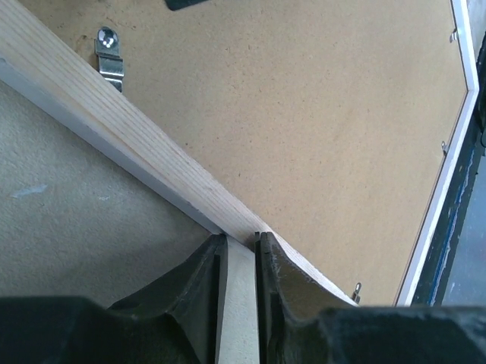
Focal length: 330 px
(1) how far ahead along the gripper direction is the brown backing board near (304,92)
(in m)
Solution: 0.081
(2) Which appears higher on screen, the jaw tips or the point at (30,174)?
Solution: the point at (30,174)
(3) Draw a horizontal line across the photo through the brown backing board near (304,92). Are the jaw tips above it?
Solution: no
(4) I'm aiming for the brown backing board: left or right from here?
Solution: right
